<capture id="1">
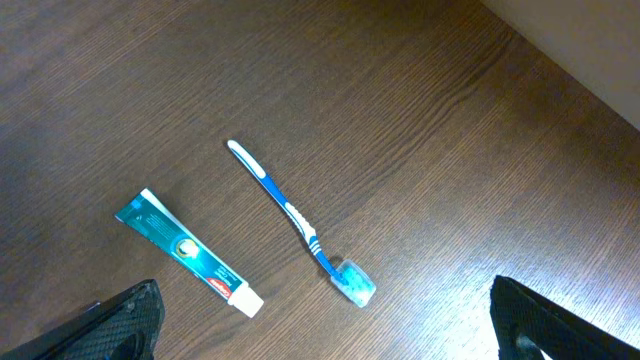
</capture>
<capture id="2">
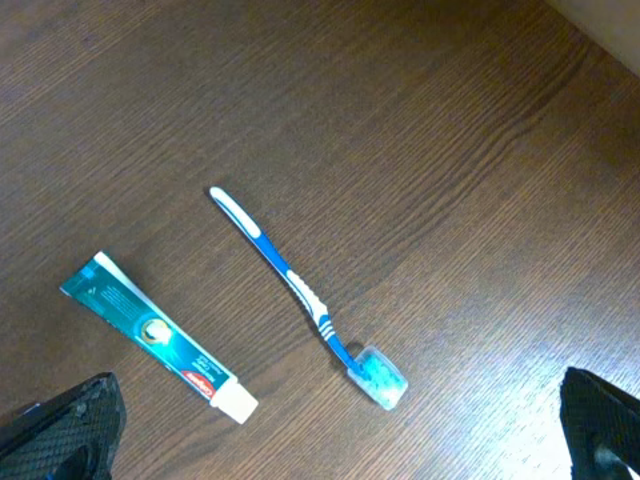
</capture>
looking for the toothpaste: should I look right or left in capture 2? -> left
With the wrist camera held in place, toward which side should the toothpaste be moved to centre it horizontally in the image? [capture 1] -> right
